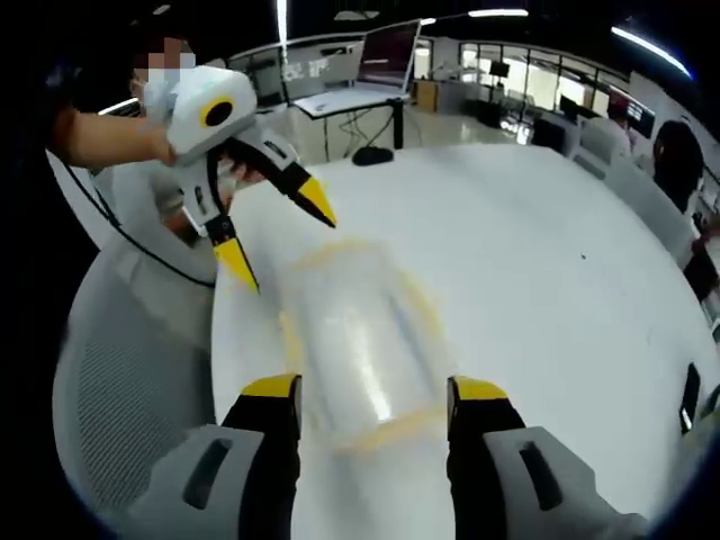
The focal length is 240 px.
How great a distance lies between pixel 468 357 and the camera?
0.710 feet

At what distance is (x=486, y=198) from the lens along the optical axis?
0.402 m

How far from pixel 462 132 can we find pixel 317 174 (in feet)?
11.725

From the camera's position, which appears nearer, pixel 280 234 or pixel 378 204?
pixel 280 234

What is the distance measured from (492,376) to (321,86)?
624.4 cm

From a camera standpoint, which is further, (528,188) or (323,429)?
(528,188)

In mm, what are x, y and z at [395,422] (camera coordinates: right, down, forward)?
(23, 132, 182)

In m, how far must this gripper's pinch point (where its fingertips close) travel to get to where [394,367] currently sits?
0.097

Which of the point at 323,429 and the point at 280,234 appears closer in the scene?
the point at 323,429

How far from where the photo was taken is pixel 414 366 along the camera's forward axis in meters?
0.217

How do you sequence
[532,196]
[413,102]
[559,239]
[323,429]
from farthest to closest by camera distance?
[413,102]
[532,196]
[559,239]
[323,429]

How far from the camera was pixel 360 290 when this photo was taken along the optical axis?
0.281m

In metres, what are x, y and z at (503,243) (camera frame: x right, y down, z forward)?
(0.204, -0.046, 0.320)

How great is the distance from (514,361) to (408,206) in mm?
290

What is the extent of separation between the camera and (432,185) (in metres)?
0.437

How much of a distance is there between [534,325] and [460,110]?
203.33 inches

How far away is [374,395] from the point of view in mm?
201

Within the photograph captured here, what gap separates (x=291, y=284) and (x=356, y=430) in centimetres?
19.2

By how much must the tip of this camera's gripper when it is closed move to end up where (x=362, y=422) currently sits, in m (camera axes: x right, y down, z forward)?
(-0.017, 0.078, 0.056)

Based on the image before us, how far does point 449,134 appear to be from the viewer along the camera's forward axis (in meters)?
2.893

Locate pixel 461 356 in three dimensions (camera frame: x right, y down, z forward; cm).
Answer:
(9.3, 8.3, 21.8)

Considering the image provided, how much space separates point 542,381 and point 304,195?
0.978 ft

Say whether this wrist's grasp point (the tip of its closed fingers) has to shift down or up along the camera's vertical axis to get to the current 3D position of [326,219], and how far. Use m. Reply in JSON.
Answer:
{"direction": "up", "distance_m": 0.102}

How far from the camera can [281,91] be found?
12.712ft

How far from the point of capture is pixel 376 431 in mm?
177

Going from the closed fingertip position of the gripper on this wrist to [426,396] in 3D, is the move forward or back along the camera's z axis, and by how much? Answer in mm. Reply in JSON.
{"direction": "forward", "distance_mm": 68}

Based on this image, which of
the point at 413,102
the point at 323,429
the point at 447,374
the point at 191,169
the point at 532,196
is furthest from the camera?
the point at 413,102
